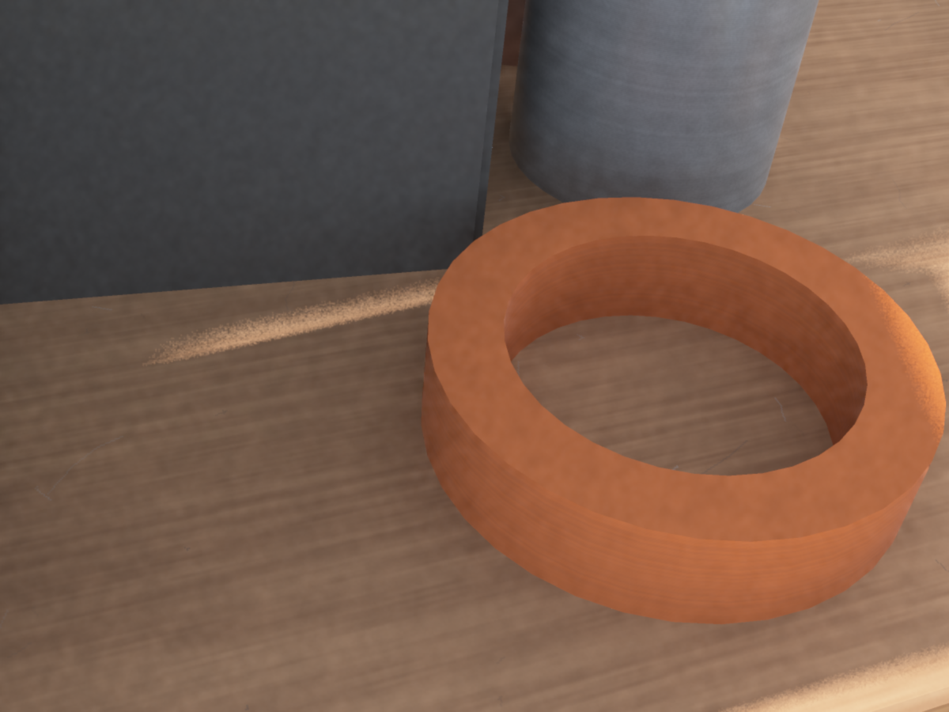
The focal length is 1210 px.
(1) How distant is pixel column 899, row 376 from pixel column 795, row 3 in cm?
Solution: About 10.1 centimetres.
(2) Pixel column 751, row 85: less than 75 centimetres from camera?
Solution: yes
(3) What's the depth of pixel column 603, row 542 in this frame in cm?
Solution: The camera is 22.0 centimetres from pixel column 603, row 542.
